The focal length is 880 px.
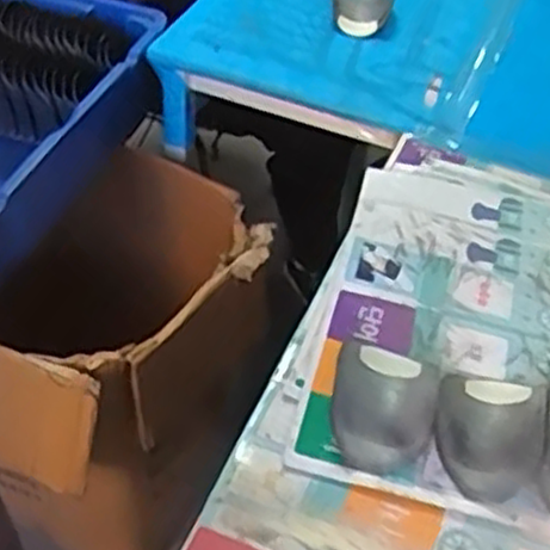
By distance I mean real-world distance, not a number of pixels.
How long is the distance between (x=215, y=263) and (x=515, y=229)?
0.47m

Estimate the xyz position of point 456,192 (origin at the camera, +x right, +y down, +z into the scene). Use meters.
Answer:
(0.243, -0.111, 1.178)

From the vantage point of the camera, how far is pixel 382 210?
1120mm

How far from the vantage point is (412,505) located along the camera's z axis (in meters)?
0.83

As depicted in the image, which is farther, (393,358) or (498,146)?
(498,146)

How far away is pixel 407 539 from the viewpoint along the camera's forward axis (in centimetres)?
80.6

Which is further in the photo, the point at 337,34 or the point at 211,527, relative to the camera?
the point at 337,34

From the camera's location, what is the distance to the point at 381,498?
2.731 ft

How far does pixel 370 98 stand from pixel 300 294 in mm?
836

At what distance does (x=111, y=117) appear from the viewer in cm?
157.9

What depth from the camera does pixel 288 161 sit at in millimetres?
1958

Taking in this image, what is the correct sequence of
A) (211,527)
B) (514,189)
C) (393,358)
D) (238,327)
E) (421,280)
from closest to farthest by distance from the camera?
1. (211,527)
2. (393,358)
3. (421,280)
4. (514,189)
5. (238,327)

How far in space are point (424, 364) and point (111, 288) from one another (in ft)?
2.38

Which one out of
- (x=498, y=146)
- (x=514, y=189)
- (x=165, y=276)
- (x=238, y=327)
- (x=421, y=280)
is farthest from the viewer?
(x=238, y=327)

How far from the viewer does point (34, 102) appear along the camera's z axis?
1.35 meters

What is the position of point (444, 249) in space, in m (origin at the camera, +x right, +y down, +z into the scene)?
(0.209, -0.031, 1.090)

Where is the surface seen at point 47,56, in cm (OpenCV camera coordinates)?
(-37.3, -35.7, 142.2)

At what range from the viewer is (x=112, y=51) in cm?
144.3

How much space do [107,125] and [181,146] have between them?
0.16 meters

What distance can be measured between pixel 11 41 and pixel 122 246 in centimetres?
38.9

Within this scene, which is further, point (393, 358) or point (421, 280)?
point (421, 280)

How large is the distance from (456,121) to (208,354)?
821 mm

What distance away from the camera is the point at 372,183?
117.3 centimetres
